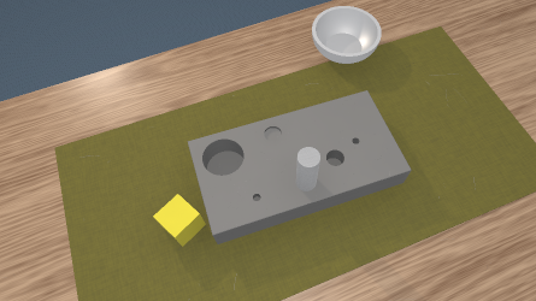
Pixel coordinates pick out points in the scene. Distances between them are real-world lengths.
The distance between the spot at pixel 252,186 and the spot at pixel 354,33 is 25.9 centimeters.
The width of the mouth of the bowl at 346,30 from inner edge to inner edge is 7.5 centimeters.
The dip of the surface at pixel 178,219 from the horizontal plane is 0°.
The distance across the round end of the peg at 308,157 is 2.0 centimeters.
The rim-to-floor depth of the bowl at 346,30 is 2.7 centimeters.
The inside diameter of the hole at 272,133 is 1.8 centimeters.
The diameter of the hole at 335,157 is 1.8 centimeters.
